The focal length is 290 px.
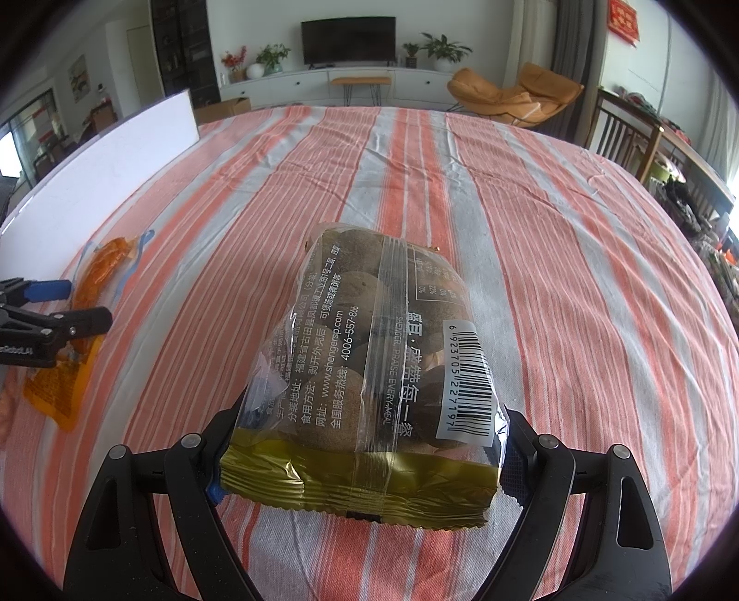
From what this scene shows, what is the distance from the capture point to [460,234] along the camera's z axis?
0.567 feet

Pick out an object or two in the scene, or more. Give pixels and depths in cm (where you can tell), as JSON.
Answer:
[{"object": "white board", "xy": [93, 157]}, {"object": "orange lounge chair", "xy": [513, 97], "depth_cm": 108.1}, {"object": "striped cloth", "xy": [578, 231], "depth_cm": 17.9}, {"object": "wooden chair", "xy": [624, 130]}]

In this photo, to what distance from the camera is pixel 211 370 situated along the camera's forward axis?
12.0 cm

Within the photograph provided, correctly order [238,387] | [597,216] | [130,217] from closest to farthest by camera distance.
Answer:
[238,387] → [597,216] → [130,217]

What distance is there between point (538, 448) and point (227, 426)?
95mm

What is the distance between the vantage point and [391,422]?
66 millimetres

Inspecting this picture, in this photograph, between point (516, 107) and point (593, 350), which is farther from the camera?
point (516, 107)

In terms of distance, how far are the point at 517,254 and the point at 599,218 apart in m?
0.146

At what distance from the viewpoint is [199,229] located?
0.193m

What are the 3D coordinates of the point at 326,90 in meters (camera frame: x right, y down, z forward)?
(-0.358, -1.933, 2.016)

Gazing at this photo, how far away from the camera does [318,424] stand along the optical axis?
0.214 ft

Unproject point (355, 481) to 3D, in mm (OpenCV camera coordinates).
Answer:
(-3, 43, 60)

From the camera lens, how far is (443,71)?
5.828 feet

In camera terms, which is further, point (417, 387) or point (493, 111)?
point (493, 111)

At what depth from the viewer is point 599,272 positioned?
15.3 centimetres

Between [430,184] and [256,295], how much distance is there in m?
0.158

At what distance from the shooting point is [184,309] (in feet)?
0.467

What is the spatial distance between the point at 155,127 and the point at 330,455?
45.3 cm
